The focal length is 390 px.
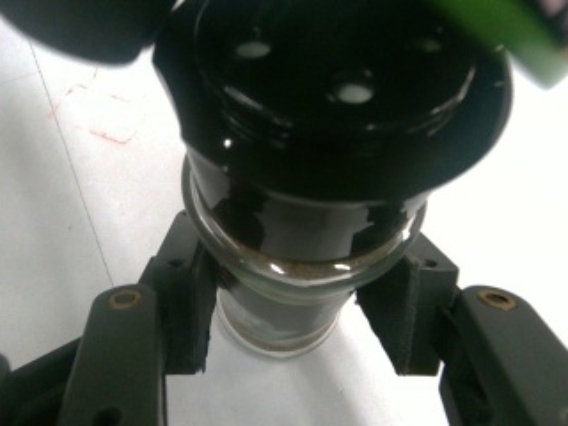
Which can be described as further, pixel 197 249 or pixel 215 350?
pixel 215 350

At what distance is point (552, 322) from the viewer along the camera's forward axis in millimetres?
138

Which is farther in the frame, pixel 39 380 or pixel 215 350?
pixel 215 350

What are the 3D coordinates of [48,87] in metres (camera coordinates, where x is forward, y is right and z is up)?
(0.174, -0.112, 0.060)

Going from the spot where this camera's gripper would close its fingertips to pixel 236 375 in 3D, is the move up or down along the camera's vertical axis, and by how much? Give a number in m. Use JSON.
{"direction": "down", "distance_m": 0.045}

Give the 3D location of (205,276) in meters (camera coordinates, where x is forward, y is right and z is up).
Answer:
(0.076, -0.016, -0.013)

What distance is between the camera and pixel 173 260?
0.239 feet

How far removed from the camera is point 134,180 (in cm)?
15.3

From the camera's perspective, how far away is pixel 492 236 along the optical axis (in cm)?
15.3

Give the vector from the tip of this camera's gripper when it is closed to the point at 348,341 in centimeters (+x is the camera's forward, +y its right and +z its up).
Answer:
(1.7, 2.2, -3.6)

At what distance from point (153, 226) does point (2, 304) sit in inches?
2.28

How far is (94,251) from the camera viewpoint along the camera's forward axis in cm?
13.8

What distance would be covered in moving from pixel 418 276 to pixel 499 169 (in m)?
0.12

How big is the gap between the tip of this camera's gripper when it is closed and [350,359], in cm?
4.9

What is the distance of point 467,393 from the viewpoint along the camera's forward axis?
6.5 cm

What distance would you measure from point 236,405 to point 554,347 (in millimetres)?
89

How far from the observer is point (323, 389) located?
12.2 cm

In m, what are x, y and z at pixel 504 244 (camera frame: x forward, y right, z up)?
(0.152, 0.082, -0.012)

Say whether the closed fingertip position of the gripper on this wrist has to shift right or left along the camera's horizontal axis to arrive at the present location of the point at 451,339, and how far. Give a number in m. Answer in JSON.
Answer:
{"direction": "right", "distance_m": 0.030}

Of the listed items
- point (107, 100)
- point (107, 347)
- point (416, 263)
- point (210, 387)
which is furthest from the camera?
point (107, 100)

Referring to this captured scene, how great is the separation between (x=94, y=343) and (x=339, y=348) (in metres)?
0.09

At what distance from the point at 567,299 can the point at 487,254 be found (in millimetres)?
28

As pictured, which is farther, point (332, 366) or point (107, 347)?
point (332, 366)

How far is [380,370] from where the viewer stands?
12.6 centimetres

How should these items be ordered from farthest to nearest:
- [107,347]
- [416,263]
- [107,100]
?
[107,100] → [416,263] → [107,347]

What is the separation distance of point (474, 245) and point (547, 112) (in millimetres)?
84

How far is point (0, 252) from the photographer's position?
0.13 m
